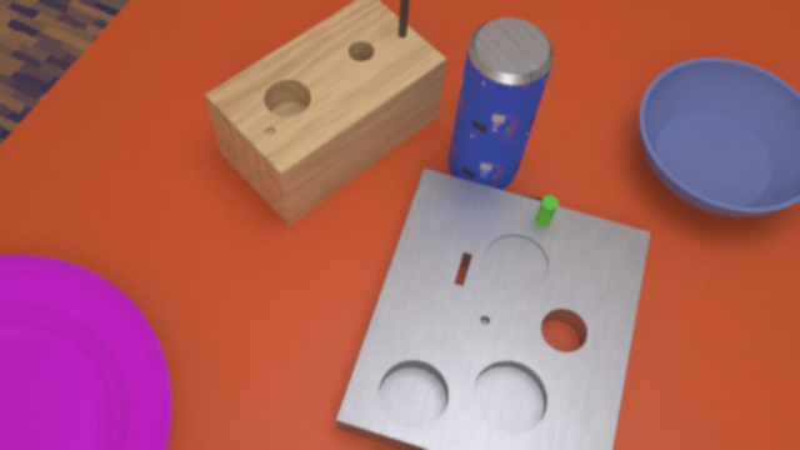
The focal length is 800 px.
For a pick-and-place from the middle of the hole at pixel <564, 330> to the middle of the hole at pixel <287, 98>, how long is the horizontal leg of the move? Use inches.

9

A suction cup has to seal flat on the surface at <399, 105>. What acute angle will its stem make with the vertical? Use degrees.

90

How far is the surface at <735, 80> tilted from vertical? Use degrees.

25

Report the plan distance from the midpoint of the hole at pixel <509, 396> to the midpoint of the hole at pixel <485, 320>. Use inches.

2

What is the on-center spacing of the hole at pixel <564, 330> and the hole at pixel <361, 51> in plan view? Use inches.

9

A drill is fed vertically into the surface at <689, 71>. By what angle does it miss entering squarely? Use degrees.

73

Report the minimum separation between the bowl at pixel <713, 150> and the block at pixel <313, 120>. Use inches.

6

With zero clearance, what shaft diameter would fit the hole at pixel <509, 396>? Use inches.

2

